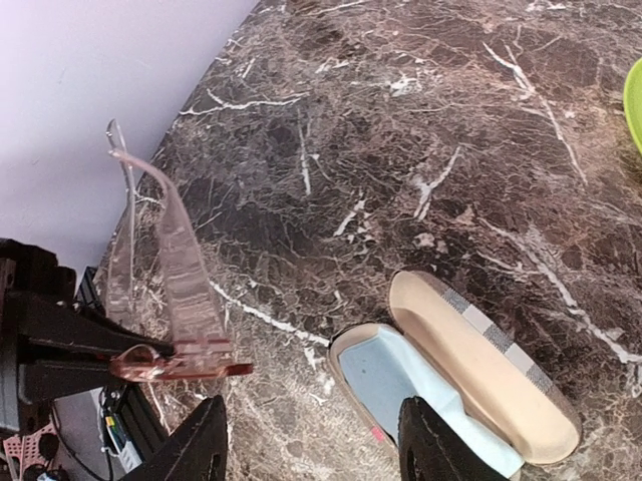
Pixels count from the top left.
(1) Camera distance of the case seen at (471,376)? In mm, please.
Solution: 192 mm.
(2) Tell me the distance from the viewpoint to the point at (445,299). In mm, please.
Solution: 180 mm.
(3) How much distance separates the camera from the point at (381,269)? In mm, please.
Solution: 263 mm.
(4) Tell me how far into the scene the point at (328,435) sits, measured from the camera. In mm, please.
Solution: 242 mm.
